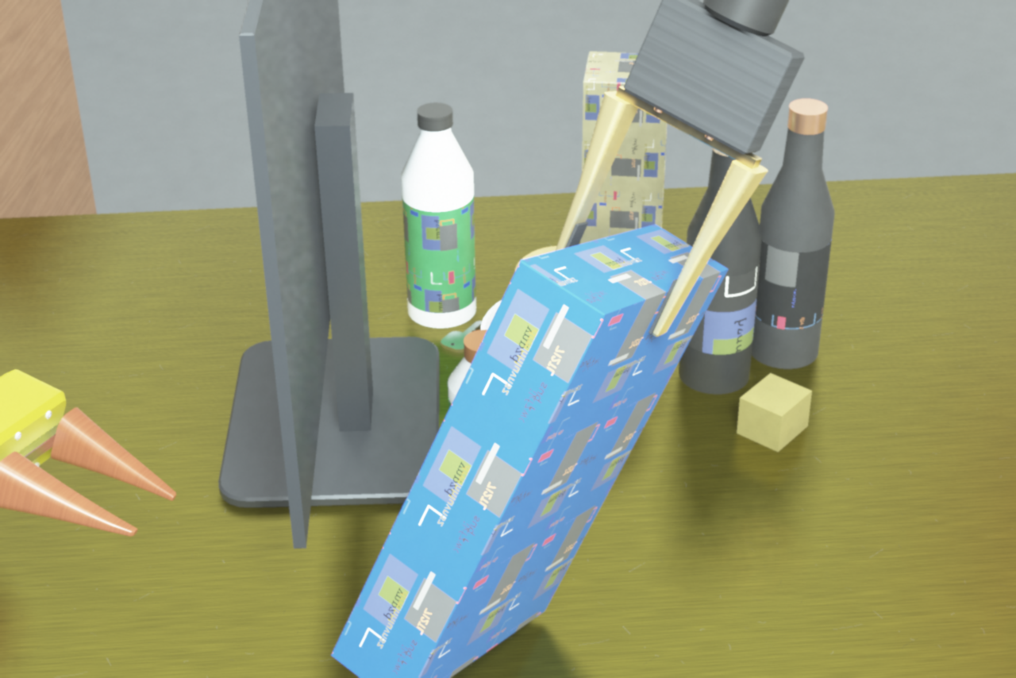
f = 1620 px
closer: the bottle at 438,224 or the monitor at 315,293: monitor
distance from the bottle at 438,224 to the block at 774,412 (meters): 0.33
dist the monitor at 315,293 to point 740,408 (meters): 0.37
point-to-point distance point 191,7–point 984,65 (meters): 1.90
distance camera to the block at 774,412 (meters): 1.27
depth order point 740,408 vs point 191,7 - farther: point 191,7
nearer item, point 139,364 vs point 984,65: point 139,364
